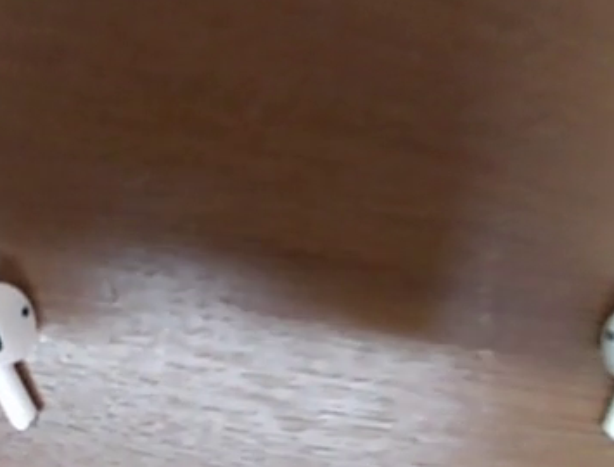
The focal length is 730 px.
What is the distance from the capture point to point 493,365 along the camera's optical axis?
0.488ft

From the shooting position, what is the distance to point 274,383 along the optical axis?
14.6 centimetres

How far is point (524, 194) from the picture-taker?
0.140m

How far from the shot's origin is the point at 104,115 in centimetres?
13.0

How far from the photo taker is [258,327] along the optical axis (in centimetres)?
14.2

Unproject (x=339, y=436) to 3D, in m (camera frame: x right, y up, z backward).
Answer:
(0.008, -0.042, -0.150)

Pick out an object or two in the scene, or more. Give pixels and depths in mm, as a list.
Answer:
- lone earbud [2,348]: 126 mm

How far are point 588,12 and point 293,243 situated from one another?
7.7 cm

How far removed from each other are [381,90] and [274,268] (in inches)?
1.55

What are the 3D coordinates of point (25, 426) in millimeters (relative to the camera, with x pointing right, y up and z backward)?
(-59, -41, -142)

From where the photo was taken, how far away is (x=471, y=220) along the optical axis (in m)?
0.140

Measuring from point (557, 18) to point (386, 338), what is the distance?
0.073m

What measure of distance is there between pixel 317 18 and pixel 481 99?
3.5cm

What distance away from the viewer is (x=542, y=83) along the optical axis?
0.135 m

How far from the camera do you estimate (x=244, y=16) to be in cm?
12.7
